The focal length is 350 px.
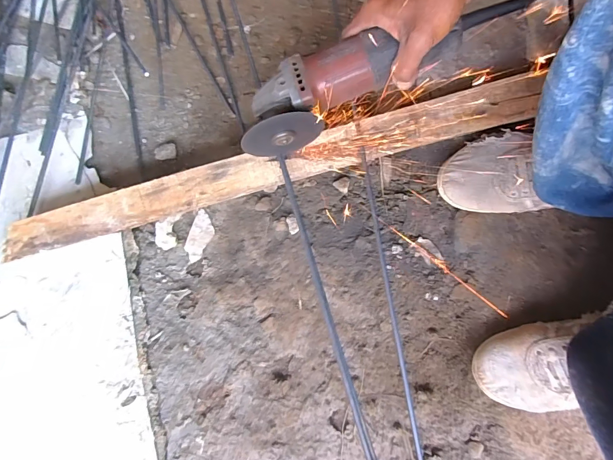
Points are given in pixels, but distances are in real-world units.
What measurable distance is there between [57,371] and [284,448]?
34.9 cm

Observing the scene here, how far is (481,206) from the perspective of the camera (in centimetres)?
46.7

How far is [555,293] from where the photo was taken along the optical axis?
1.581 ft

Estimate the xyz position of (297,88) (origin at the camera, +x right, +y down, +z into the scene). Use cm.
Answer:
(-1.0, -15.9, 39.7)

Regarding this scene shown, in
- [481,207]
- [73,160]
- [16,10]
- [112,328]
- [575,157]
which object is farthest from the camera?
[16,10]

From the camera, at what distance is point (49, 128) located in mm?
620

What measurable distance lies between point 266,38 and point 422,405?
65.2 cm

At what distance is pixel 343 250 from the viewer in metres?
0.550

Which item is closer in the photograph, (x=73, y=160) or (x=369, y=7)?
(x=369, y=7)

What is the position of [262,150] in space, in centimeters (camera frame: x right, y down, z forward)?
(-5.6, -10.1, 45.0)

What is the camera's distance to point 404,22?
0.353 meters

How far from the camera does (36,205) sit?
0.579m

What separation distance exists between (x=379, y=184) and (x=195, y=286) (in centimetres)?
32.9

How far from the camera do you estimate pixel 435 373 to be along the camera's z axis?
1.681ft

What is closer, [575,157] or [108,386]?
[575,157]

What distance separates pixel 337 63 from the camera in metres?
0.388

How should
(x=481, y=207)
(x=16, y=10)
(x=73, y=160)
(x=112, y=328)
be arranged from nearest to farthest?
1. (x=481, y=207)
2. (x=112, y=328)
3. (x=73, y=160)
4. (x=16, y=10)

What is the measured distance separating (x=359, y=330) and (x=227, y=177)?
0.979 ft

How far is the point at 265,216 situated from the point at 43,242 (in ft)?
1.087

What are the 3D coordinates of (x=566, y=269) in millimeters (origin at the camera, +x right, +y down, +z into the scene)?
(355, 54, 481)

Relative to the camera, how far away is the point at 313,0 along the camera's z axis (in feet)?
2.061

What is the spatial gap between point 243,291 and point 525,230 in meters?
0.419

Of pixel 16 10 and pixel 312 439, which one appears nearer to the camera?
pixel 312 439
